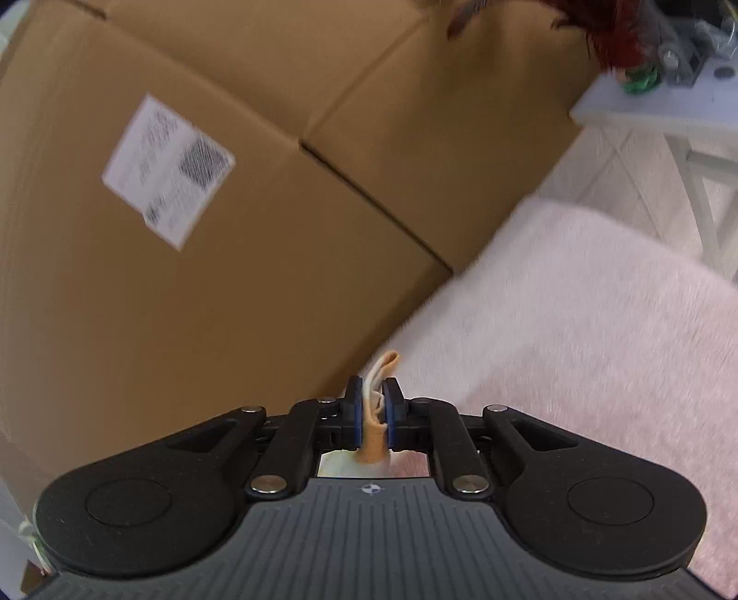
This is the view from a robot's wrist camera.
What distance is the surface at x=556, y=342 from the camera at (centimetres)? 16.2 centimetres
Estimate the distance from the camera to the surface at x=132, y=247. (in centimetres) 23.3 centimetres
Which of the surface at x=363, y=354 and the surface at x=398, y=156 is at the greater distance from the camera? the surface at x=363, y=354
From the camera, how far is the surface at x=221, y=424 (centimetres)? 7.8 centimetres
